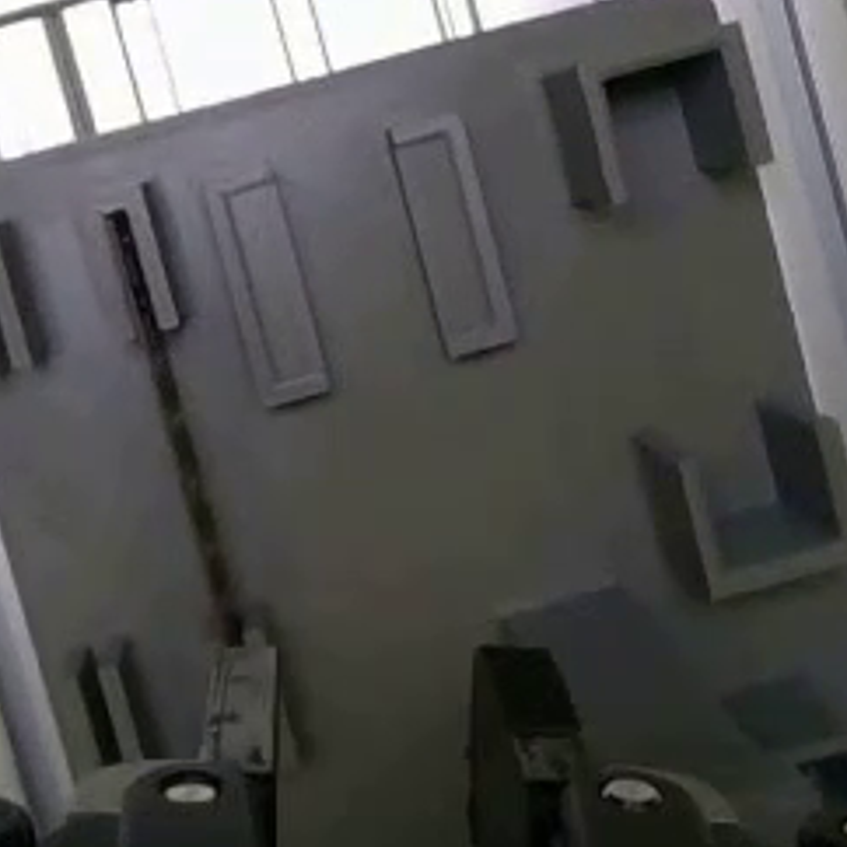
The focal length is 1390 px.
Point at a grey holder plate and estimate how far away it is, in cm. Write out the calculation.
Pixel: (467, 288)
Endpoints: (23, 592), (804, 382)
Span in the image = √((804 - 23)² + (592 - 382)²) = 809 px
Real span ≈ 20.4 cm
Distance = focal length × real span / span in the image = 1390 × 20.4 / 809 = 35.1 cm
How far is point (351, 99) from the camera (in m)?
0.341
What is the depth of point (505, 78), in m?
0.343
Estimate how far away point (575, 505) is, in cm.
35.0
